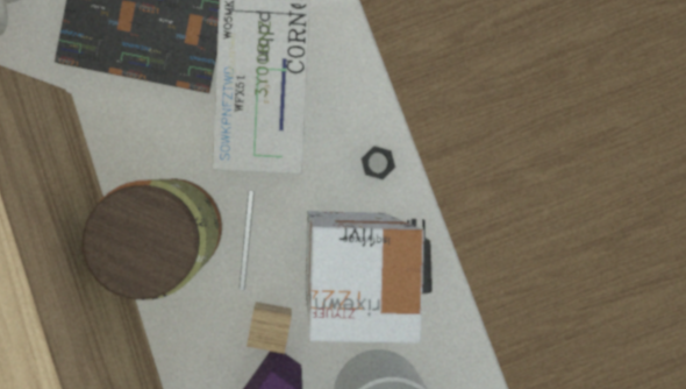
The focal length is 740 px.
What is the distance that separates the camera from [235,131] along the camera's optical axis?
55.2 centimetres

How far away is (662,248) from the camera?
5.278ft

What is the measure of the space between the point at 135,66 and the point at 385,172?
0.739 ft

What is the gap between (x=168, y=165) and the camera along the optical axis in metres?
0.621

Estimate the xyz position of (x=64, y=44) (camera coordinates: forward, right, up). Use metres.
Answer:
(0.601, -0.229, 0.123)

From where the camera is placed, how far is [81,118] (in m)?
0.615

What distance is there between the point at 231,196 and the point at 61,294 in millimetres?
200

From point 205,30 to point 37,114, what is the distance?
16.1cm

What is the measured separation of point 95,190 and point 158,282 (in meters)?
0.158

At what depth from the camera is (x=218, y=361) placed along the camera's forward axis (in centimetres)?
62.9

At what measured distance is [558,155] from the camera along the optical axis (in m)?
1.587

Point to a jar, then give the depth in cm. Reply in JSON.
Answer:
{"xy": [151, 237], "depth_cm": 47.8}

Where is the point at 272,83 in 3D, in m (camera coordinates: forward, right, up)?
(0.552, -0.053, 0.083)

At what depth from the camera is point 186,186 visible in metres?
0.546

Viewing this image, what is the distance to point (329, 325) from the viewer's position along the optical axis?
17.51 inches
